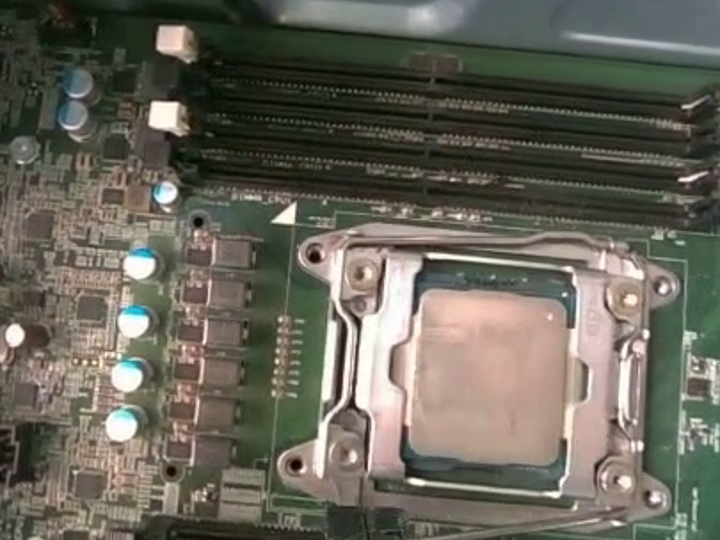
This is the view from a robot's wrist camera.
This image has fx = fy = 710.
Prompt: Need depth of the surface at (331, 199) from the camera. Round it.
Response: About 19 cm.

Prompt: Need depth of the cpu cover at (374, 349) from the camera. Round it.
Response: About 18 cm.

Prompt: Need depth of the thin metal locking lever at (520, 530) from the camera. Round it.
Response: About 18 cm.

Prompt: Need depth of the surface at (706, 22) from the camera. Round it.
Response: About 18 cm.

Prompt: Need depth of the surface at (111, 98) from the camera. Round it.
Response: About 19 cm.

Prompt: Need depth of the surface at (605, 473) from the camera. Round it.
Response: About 18 cm.

